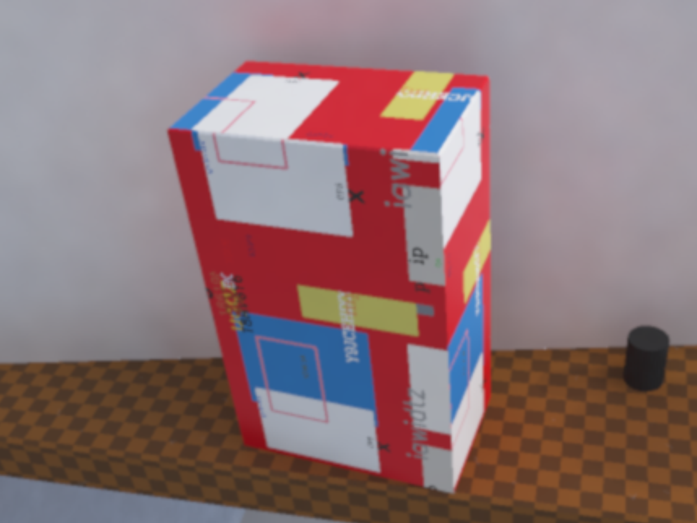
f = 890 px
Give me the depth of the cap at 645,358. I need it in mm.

400mm from the camera.

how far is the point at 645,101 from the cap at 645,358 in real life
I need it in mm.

Roughly 115mm.

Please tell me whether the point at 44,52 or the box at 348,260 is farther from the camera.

It's the point at 44,52.

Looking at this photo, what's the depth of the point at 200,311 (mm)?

Its depth is about 447mm.

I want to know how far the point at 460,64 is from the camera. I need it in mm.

Depth: 363mm.

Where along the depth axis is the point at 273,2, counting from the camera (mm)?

That's 354mm.

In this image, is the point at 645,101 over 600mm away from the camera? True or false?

False

